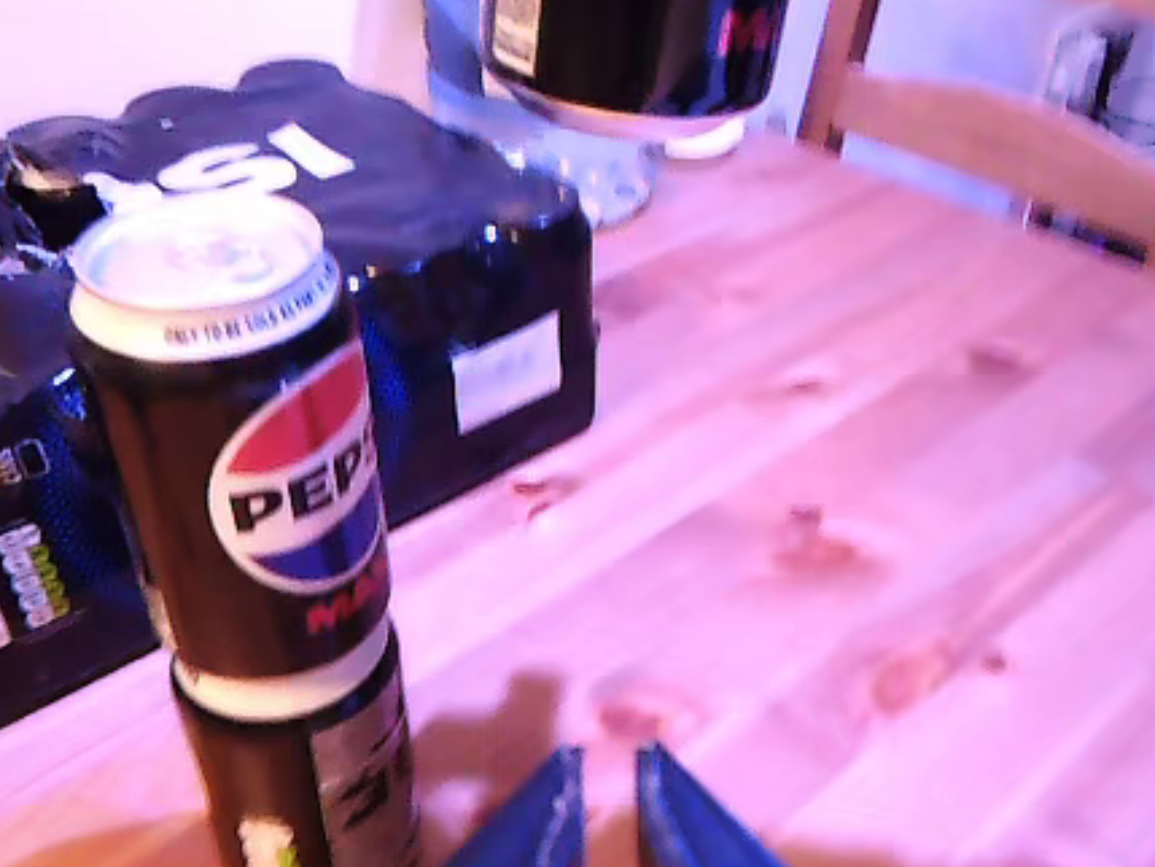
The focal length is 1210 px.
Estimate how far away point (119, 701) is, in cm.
47.1
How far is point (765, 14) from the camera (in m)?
0.247
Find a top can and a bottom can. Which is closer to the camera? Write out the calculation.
Top can: at (192, 275), depth ≈ 26.5 cm
Bottom can: at (308, 771), depth ≈ 34.2 cm
Compare the depths: 26.5 < 34.2
Answer: top can
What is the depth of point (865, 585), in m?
0.524
